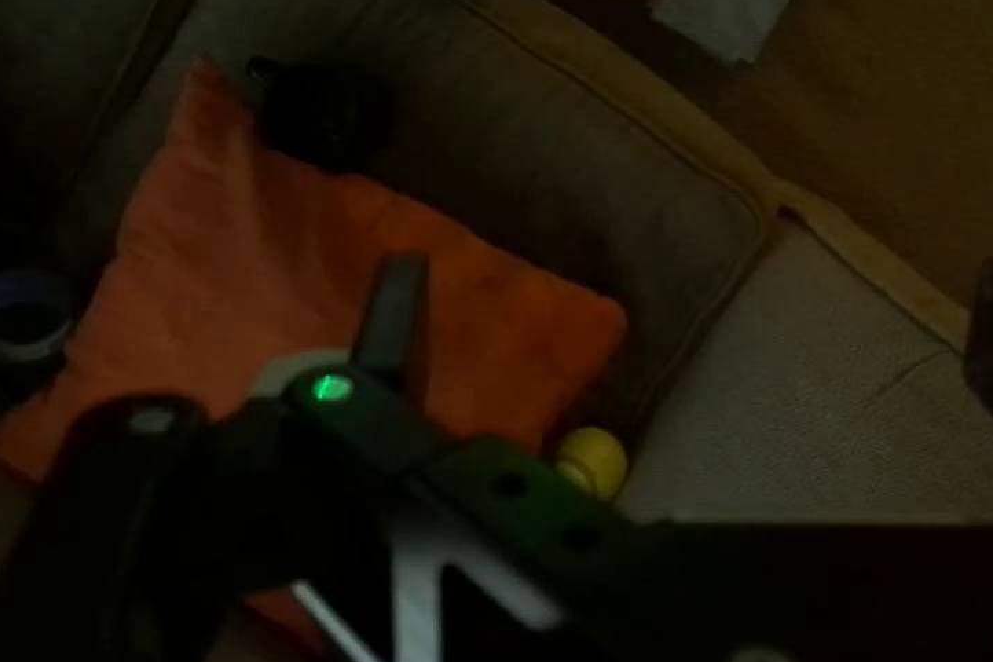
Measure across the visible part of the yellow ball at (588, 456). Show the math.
Physical span ≈ 6.0 cm
Opposite edges: (563, 439), (623, 479)
Span in the image = √((623 − 563)² + (479 − 439)²) = 72 px
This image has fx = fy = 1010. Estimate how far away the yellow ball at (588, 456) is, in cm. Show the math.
Depth = focal length × physical span / span in the image = 1010 × 6.0 / 72 = 84.2 cm
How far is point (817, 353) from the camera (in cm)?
74.3
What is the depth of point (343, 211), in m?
0.802
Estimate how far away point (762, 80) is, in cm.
127.7
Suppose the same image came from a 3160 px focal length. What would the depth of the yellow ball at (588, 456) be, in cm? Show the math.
Depth = focal length × physical span / span in the image = 3160 × 6.0 / 72 = 263.3 cm
